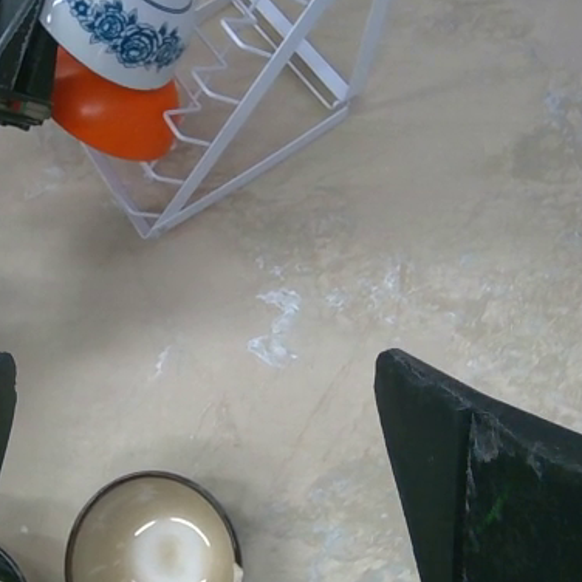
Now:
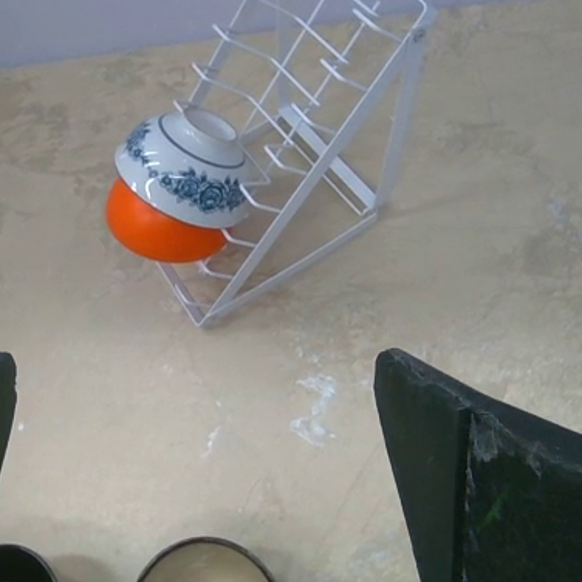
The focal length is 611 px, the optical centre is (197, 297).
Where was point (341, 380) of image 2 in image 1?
[305, 294]
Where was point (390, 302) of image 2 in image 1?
[363, 208]
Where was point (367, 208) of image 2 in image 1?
[338, 100]
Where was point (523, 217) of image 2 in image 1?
[516, 112]
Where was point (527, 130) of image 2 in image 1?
[526, 9]
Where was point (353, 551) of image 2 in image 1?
[313, 480]
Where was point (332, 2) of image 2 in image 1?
out of view
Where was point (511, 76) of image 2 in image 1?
out of view
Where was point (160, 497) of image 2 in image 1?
[103, 423]
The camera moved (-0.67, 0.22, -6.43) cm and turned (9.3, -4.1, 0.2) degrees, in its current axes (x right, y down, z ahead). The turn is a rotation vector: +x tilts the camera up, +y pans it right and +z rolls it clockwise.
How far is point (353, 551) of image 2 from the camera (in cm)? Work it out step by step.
Match in image 1: (313, 480)
Lens distortion: small
Without the rotation = (313, 480) rotated by (-9.3, 4.1, -0.2) degrees = (369, 598)
Disparity in y = 598 − 551 = 47 px
Pixels from centre = 598 − 297 = 301 px
Depth = (focal length × move down − pixels from centre × move ahead) ÷ disparity = (611 × 0.22 − 301 × (-6.43)) ÷ 47 = (134.42 − (-1935.43)) ÷ 47 = 2069.85 ÷ 47 = 44.0 cm
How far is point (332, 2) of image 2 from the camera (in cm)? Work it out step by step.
Match in image 1: out of view, so can't triangulate
Depth ≈ 65.8 cm
